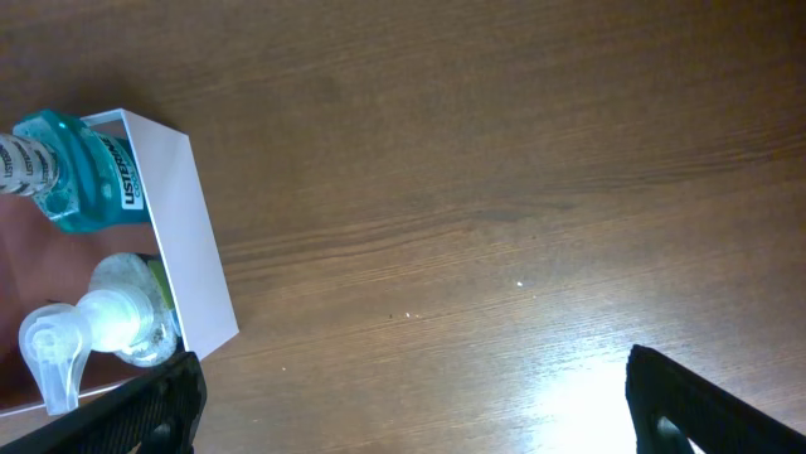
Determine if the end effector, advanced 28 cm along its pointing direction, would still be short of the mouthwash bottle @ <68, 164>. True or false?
False.
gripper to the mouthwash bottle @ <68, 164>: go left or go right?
Left.
